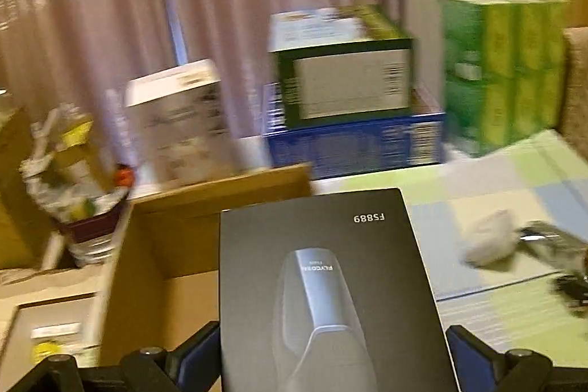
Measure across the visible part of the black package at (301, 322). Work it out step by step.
Physical size ≈ 7.4 cm
Edges: (221, 326), (438, 317)
Apparent size = √((438 - 221)² + (326 - 317)²) = 217 px
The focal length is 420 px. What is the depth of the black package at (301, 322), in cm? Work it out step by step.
Distance = focal length · physical size / apparent size = 420 · 7.4 / 217 = 14.3 cm
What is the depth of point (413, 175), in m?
0.659
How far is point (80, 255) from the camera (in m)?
1.089
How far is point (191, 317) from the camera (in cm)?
46.9
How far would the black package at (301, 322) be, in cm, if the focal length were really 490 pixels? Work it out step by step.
Distance = focal length · physical size / apparent size = 490 · 7.4 / 217 = 16.7 cm
